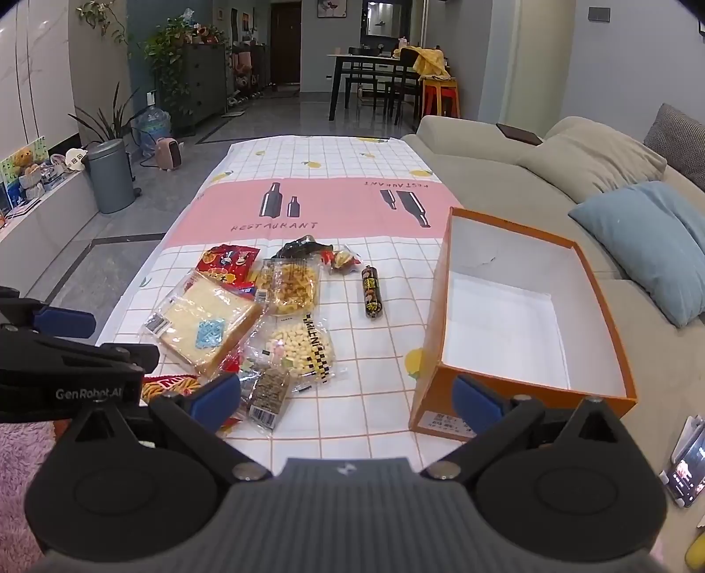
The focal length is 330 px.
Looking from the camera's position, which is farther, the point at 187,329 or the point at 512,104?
the point at 512,104

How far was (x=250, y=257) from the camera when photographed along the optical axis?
0.48 m

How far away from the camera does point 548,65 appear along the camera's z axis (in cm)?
185.0

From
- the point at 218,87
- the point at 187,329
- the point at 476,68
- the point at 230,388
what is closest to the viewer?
the point at 230,388

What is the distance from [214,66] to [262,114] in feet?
2.81

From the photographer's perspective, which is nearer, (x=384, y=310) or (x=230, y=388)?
(x=230, y=388)

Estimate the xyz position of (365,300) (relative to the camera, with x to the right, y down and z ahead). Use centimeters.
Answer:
(2.2, 0.3, 43.5)

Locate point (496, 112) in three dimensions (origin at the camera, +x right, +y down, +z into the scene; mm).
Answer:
(1212, -1509, 2188)

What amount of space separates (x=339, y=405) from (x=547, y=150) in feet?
3.54

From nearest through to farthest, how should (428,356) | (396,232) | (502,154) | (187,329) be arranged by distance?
(428,356) < (187,329) < (396,232) < (502,154)

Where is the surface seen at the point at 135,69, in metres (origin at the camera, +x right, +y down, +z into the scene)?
(-1.723, -1.850, 1.772)

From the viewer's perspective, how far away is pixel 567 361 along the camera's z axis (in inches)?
14.72

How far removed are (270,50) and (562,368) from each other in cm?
623.8

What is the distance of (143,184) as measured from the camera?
1.77m

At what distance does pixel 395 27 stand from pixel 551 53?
3.02 m

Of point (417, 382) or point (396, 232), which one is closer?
point (417, 382)

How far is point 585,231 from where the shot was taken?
0.64 m

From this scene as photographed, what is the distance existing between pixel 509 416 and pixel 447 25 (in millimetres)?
3883

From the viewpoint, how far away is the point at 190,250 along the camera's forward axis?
1.757 ft

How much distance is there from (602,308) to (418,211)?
43.7 centimetres

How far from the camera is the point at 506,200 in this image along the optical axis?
76.3 cm

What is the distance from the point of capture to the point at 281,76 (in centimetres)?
473.3

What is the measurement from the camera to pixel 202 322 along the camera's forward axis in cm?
36.3
